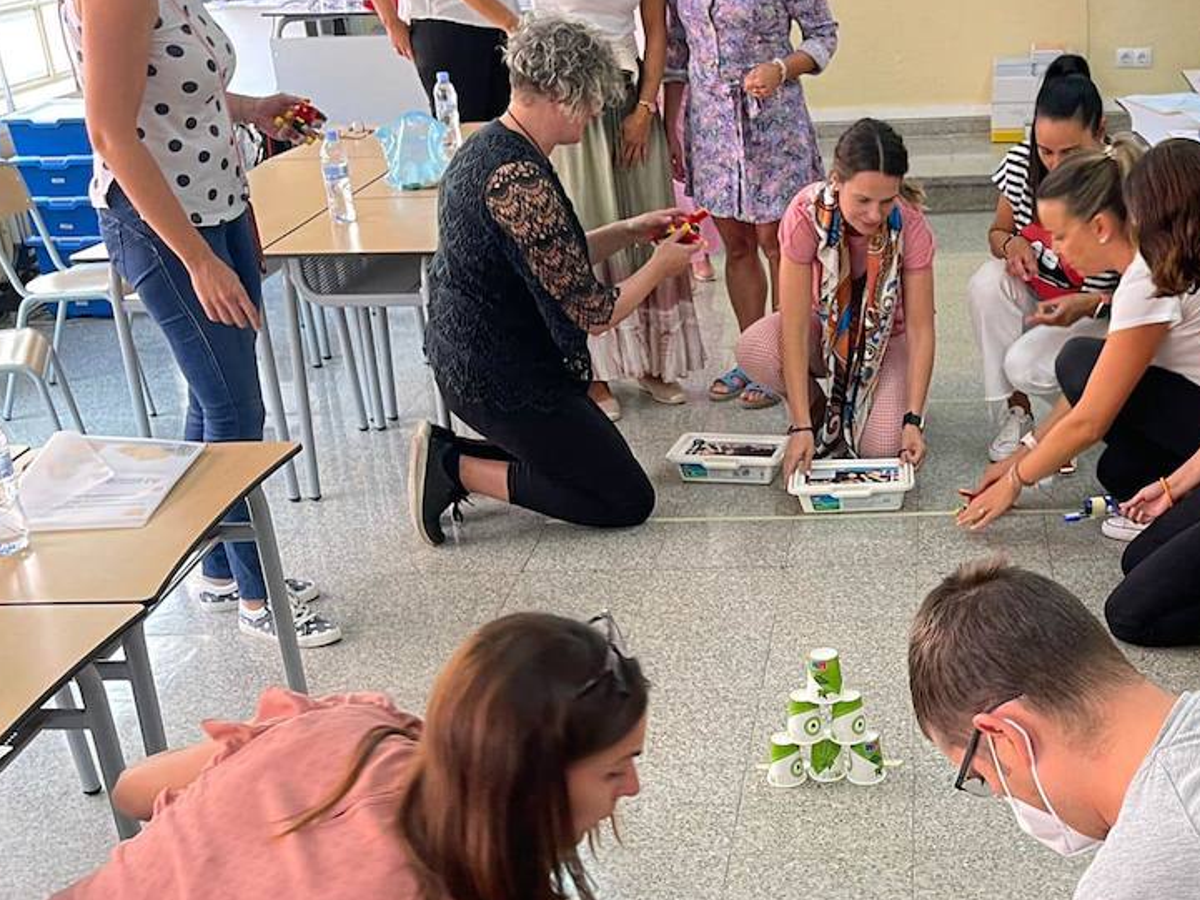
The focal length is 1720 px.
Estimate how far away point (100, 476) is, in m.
2.82
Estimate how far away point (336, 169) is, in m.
4.82
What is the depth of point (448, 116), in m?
4.98
